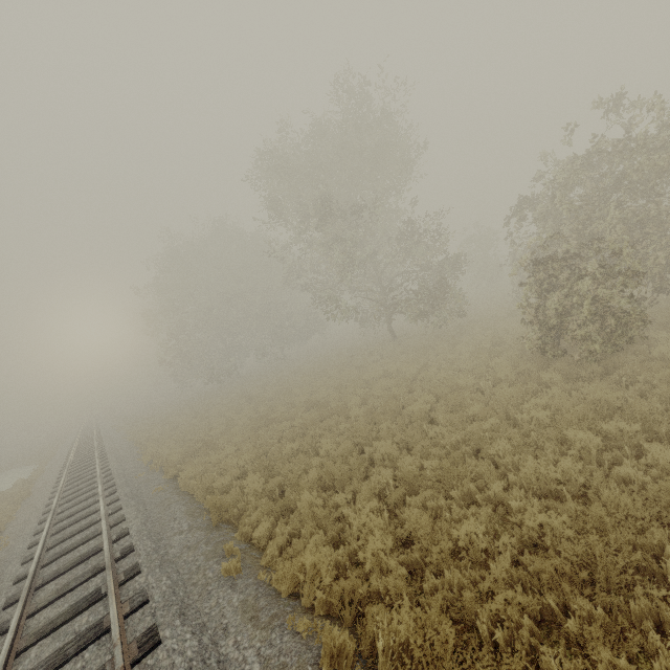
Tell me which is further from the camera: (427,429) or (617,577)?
(427,429)

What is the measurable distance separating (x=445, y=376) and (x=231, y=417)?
40.5 ft

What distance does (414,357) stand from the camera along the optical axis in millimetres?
18969

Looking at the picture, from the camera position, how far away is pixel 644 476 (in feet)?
17.8

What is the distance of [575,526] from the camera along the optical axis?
4539mm

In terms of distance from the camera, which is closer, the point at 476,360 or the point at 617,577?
the point at 617,577

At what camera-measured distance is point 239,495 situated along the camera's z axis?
9.56 m

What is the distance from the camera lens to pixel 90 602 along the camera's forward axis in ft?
20.8

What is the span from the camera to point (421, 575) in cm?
519

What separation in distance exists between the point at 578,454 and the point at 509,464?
1.19 m

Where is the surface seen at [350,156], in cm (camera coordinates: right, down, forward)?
(93, -1089, 2044)

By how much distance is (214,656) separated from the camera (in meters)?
4.45

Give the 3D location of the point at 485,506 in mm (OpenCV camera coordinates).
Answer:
(2733, 3114, 6094)

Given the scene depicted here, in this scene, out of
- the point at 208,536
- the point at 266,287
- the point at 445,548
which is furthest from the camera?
the point at 266,287

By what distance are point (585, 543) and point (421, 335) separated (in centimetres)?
1894

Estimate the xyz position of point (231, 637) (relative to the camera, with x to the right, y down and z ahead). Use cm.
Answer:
(-145, 425, 471)

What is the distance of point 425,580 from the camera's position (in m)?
5.02

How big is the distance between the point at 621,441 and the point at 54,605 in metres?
11.5

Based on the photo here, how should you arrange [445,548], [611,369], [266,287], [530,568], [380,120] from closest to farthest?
[530,568] → [445,548] → [611,369] → [380,120] → [266,287]

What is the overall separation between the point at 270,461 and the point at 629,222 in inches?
603

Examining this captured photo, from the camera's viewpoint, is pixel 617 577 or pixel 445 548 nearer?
pixel 617 577
